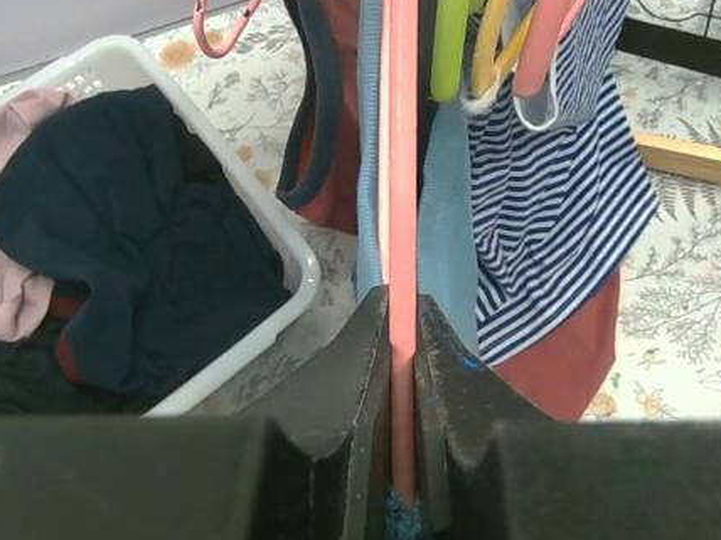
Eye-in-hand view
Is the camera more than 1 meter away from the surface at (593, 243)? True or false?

false

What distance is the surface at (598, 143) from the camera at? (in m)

The surface at (598, 143) sits about 0.563 meters away.

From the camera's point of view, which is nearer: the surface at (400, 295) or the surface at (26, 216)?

The surface at (400, 295), by the look of it.

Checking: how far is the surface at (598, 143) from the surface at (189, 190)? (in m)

They're about 0.359 meters apart.

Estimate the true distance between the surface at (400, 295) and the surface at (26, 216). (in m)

Looks like 0.528 meters.

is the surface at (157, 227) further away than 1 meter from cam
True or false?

false

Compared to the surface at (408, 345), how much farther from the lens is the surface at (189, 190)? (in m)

Roughly 0.460 meters.

